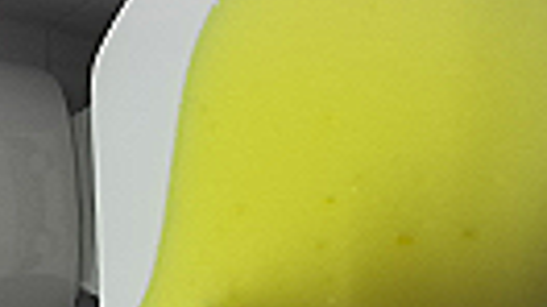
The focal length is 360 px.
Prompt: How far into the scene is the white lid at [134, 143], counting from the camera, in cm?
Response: 27.9 centimeters

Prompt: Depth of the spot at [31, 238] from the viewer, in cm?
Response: 39.6 centimeters

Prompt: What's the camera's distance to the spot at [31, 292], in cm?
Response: 39.8 centimeters

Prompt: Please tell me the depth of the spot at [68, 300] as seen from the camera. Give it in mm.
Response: 427 millimeters

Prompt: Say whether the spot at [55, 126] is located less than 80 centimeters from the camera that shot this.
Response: Yes

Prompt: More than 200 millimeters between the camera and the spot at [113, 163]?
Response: Yes

